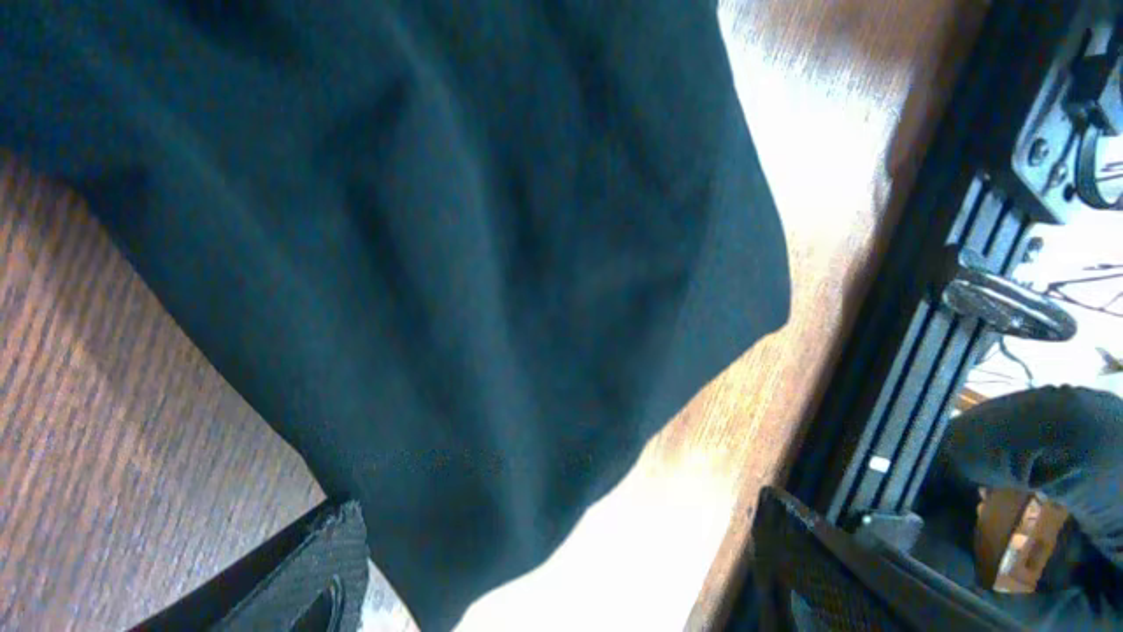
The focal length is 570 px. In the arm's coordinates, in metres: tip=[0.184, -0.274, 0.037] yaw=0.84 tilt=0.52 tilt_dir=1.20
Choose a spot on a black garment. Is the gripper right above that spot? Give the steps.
Black garment: pixel (427, 192)
Spot straight below the gripper: (497, 447)
Gap right in the picture: about -0.009 m
Gap up in the picture: about 0.051 m
Picture right, in the arm's axes = (cos(yaw), sin(yaw)) = (cos(0.84), sin(0.84)) = (0.667, 0.745)
Picture up, in the arm's axes = (-sin(yaw), cos(yaw)) = (-0.745, 0.667)
Move = gap right * picture right + gap up * picture up = -0.009 * (0.667, 0.745) + 0.051 * (-0.745, 0.667) = (-0.044, 0.027) m
New position = tip + move = (0.184, -0.274) + (-0.044, 0.027) = (0.140, -0.247) m
Length of the move = sqrt((-0.044)^2 + 0.027^2) = 0.052 m
Lined up (within 0.02 m)? 0.052 >= 0.02, so no
